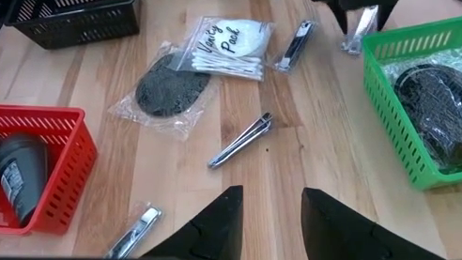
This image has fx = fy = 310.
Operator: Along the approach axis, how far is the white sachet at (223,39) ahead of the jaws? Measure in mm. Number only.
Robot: 275
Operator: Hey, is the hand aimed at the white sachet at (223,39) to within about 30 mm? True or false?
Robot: false
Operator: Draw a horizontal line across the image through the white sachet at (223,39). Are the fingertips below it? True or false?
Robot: true
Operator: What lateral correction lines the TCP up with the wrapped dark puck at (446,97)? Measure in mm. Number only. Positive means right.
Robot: 161
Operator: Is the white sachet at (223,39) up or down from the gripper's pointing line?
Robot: up
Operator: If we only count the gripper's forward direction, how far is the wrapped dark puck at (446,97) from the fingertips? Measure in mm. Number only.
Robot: 159
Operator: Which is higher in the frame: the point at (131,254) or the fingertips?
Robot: the fingertips
